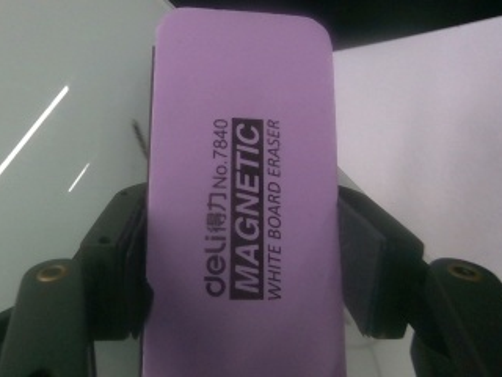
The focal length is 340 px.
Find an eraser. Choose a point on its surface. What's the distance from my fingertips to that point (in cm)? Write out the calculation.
Where the fingertips would meet: at (233, 211), depth ≈ 11.4 cm
Eraser: at (243, 321), depth ≈ 7.9 cm
Ahead = object depth - fingertip depth = 7.9 - 11.4 = -3.5 cm
Right of the fingertips ≈ 0.0 cm
Down from the fingertips ≈ 2.3 cm
Distance = sqrt(ahead^2 + right^2 + down^2) = sqrt((-3.5)^2 + 0.0^2 + 2.3^2) = 4.2 cm
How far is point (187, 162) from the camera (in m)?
0.081
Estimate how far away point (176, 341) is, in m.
0.079
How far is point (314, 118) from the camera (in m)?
0.084
